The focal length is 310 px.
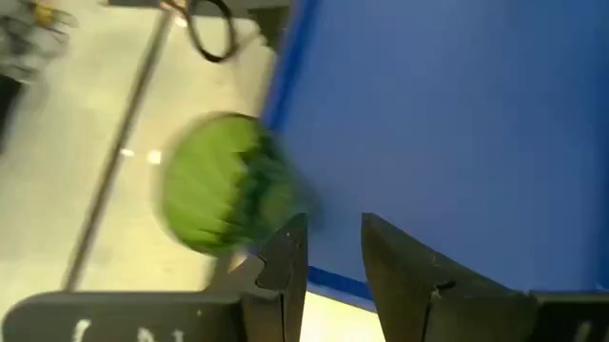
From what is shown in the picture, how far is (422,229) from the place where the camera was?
30.2 centimetres

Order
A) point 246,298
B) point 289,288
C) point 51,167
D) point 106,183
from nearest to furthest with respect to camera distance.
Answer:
point 246,298 < point 289,288 < point 106,183 < point 51,167

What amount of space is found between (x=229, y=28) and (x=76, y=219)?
0.358m

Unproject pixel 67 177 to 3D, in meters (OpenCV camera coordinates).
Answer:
(-0.371, 0.004, 0.472)

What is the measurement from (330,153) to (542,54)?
23.3 cm

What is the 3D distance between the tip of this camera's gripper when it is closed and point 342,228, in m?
0.218

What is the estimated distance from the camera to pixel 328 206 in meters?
0.331

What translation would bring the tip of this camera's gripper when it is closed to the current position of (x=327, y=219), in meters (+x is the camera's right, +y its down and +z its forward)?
(0.012, 0.029, 0.219)

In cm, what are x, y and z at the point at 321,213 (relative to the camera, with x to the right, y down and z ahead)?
(1.5, 4.2, 33.2)

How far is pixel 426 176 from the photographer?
0.310 m

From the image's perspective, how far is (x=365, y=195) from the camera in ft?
1.060

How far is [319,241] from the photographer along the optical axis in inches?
12.84

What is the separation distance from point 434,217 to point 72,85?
22.99 inches

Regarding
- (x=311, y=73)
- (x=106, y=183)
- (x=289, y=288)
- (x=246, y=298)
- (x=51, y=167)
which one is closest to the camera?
(x=246, y=298)

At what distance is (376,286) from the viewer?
3.54 inches

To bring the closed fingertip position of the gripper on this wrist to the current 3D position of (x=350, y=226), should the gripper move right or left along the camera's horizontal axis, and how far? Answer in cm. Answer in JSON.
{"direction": "right", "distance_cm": 3.5}

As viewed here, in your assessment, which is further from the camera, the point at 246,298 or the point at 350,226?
the point at 350,226

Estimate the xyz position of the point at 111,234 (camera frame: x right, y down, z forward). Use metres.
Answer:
(-0.272, 0.084, 0.426)

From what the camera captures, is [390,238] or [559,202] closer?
[390,238]

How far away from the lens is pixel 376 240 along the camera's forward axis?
87 mm

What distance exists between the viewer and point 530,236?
0.912 ft

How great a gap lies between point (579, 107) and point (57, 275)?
0.669 metres

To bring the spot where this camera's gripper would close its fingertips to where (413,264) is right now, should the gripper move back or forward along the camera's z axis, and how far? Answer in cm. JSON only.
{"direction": "back", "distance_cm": 4.3}

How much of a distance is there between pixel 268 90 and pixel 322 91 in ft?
0.203

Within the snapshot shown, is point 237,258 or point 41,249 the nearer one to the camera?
point 237,258

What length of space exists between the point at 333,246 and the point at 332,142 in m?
0.114

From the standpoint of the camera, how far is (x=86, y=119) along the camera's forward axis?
1.585ft
